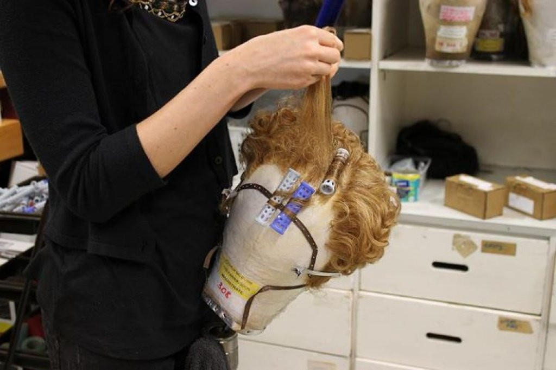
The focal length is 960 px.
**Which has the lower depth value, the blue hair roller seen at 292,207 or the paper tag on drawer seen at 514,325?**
blue hair roller

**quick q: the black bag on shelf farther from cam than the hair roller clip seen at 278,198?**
yes

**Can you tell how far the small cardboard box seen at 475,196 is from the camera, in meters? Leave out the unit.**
2.21

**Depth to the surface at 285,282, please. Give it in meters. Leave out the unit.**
1.37

